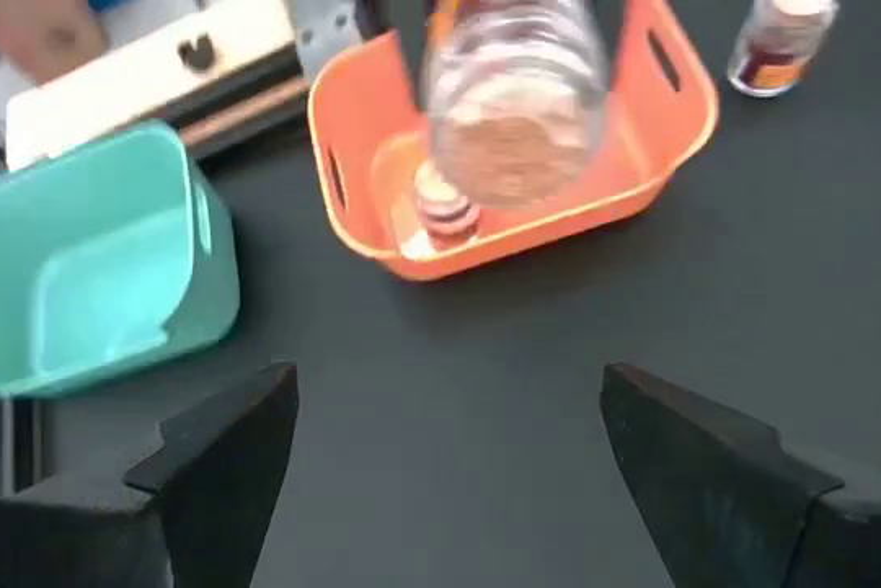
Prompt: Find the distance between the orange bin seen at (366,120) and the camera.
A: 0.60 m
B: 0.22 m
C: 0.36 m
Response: C

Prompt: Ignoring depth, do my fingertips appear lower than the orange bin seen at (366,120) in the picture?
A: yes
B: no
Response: A

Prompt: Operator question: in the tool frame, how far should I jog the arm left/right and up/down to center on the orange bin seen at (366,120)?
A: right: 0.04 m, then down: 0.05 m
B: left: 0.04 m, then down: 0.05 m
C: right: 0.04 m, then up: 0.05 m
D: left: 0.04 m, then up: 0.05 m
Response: D

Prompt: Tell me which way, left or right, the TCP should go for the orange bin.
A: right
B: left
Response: B

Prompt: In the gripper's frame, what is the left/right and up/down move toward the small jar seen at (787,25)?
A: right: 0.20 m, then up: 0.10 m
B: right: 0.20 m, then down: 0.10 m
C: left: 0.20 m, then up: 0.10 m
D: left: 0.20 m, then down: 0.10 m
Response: A

